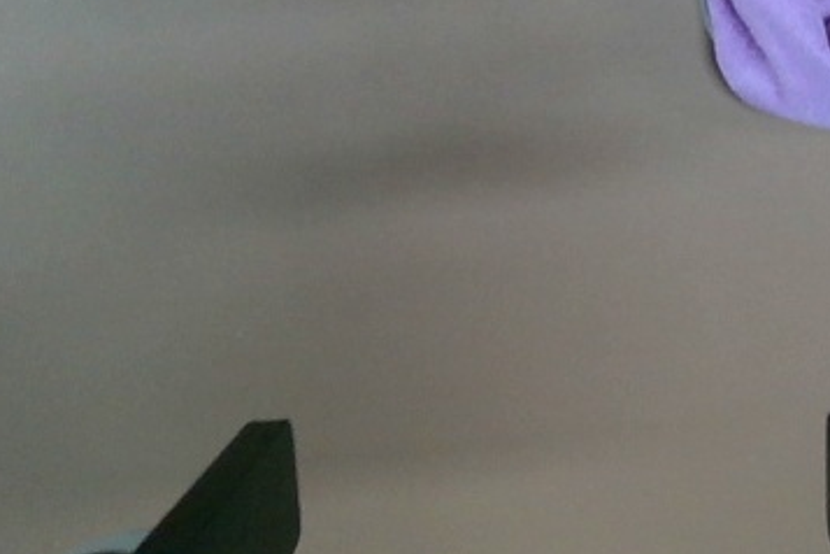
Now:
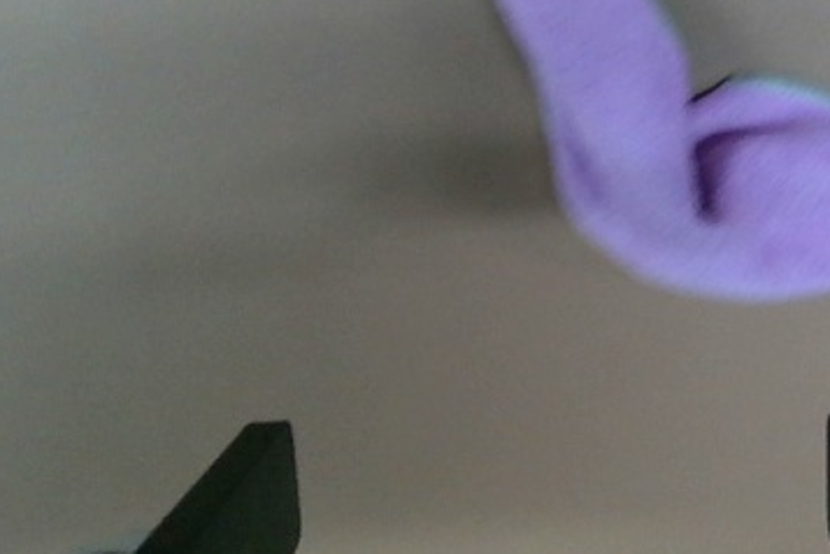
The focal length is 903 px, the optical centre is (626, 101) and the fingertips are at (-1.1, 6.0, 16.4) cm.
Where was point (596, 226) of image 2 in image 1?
[751, 79]
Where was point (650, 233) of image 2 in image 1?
[799, 72]
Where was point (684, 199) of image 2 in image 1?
[822, 47]
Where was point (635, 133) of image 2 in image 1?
[787, 1]
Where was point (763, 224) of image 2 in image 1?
out of view
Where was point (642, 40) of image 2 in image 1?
out of view
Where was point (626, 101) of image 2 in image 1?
out of view
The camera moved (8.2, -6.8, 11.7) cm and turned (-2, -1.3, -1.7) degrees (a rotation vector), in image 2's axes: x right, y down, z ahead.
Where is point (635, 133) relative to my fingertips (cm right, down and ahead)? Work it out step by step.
In image 1: (787, 1)
Lens distortion: small
With the camera's turn undone = (787, 1) rotated by (2, 1.3, 1.7) degrees = (812, -26)
Disparity in x = 812 − 635 = 177 px
Pixels from centre = 812 − 626 = 186 px
Depth = (focal length × move right − pixels from centre × move ahead) / disparity = (903 × 8.2 − 186 × 11.7) / 177 = (7404.6 − 2176.2) / 177 = 5228.4 / 177 = 29.5 cm
Right of the camera = (x − centre x) × depth / focal length = (635 − 626) × 29.5 / 903 = 0.3 cm
Down from the camera = (y − centre y) × depth / focal length = (133 − 101) × 29.5 / 903 = 1.0 cm
Offset = (right, down, depth) − fingertips = (0.3, 1.0, 29.5) − (-1.1, 6.0, 16.4) = (1.4, -5.0, 13.1) cm
Between the fingers? no
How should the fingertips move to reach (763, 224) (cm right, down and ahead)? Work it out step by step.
In image 1: out of view, so can't triangulate
Depth by eye ≈ 32.6 cm
Right of the camera = (x − centre x) × depth / focal length = (763 − 626) × 32.6 / 903 = 4.9 cm
Down from the camera = (y − centre y) × depth / focal length = (224 − 101) × 32.6 / 903 = 4.4 cm
Offset = (right, down, depth) − fingertips = (4.9, 4.4, 32.6) − (-1.1, 6.0, 16.4) = (6.0, -1.6, 16.2) cm
Between the fingers? no
